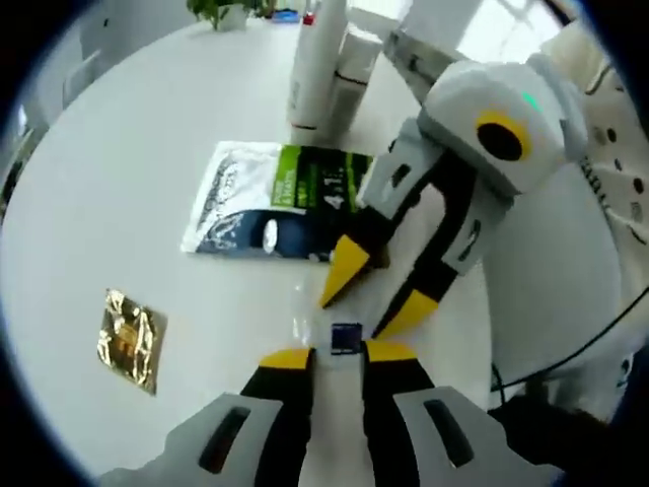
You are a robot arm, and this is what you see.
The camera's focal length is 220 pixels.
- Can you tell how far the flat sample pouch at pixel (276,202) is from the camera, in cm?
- The depth is 16.2 cm.
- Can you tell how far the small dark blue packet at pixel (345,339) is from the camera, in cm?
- The depth is 13.3 cm.
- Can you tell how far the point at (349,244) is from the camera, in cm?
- The depth is 12.3 cm.
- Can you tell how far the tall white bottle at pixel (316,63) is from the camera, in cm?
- The depth is 11.3 cm.
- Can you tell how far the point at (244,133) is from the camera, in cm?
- The depth is 19.3 cm.
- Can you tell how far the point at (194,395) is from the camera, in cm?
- The depth is 9.2 cm.
